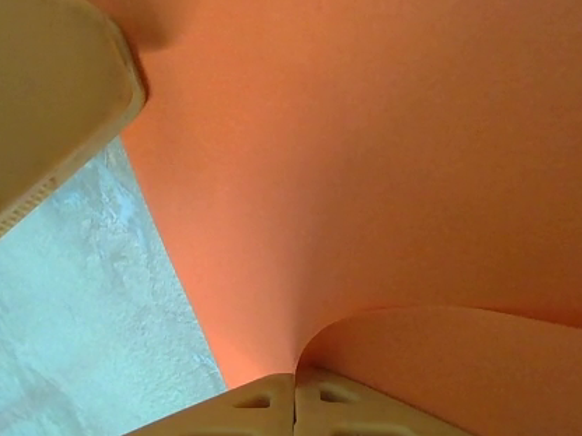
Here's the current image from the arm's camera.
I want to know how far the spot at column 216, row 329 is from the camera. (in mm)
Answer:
106
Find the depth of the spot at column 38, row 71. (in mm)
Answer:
65
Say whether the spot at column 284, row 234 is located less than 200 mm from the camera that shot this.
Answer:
yes
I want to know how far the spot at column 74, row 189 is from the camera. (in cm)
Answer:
12.2
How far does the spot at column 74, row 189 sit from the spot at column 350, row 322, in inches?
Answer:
2.9
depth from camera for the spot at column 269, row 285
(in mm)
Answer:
89
